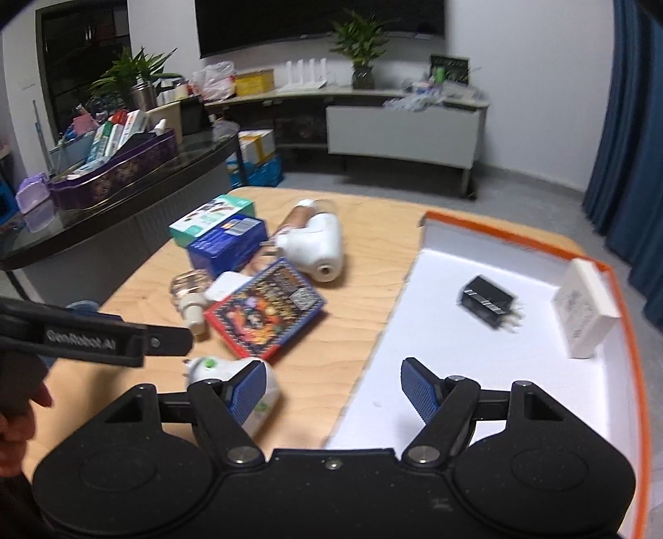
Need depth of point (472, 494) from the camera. 42 millimeters
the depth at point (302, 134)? 1378 millimeters
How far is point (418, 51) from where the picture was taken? 1171 millimeters
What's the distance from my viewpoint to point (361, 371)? 225 millimeters
